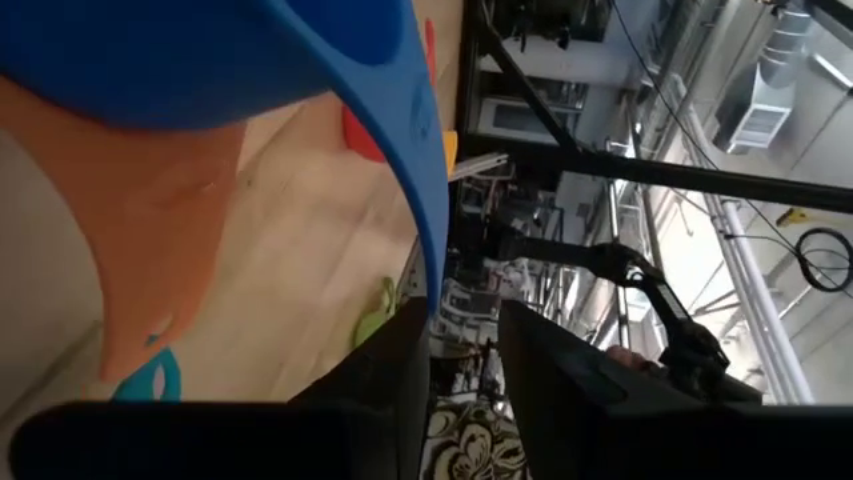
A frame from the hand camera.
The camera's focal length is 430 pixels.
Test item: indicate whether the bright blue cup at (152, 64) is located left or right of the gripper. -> Left.
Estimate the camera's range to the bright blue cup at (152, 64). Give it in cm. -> 7.5cm.
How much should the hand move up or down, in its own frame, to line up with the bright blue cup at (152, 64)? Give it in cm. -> Up 5.9cm.
